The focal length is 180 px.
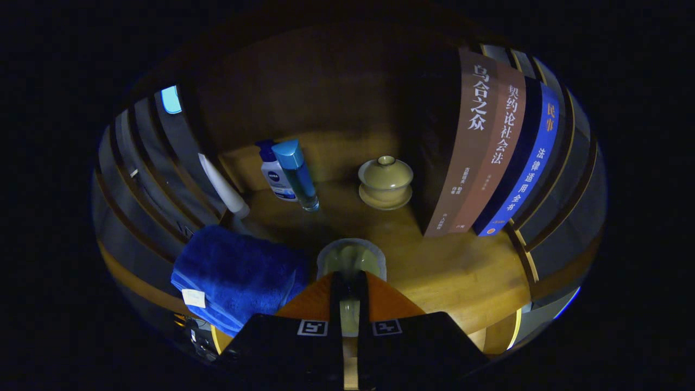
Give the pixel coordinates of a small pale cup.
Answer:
(351,256)

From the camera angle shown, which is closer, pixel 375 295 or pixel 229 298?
pixel 375 295

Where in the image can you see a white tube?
[223, 187]

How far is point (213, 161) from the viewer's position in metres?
0.272

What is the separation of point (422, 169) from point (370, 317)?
0.218m

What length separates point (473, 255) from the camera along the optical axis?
0.197 meters

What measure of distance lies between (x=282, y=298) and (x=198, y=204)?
9.41 inches

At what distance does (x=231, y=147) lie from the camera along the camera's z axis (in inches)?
10.56

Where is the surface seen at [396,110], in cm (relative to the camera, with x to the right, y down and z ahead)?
(6.8, -16.3, 23.2)

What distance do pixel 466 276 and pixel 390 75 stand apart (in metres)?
0.334

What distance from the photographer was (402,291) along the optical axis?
18.4 cm

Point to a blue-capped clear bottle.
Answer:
(297, 174)

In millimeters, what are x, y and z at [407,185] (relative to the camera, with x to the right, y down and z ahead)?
(87, -30, 265)

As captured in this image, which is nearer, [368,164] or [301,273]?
[301,273]

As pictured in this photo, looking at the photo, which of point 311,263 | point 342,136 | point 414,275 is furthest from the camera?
point 342,136

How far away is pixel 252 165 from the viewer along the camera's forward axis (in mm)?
308

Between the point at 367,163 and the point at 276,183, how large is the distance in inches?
6.25

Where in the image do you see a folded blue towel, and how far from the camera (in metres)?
(236, 274), 0.156 metres

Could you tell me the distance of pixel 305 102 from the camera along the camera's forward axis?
220mm

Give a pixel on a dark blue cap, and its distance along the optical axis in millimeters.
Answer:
[267, 152], 235 millimeters

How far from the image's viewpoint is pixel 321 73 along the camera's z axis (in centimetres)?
18.1

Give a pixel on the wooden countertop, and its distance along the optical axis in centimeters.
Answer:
[450, 271], 18.9 centimeters

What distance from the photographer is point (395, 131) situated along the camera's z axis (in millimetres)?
262
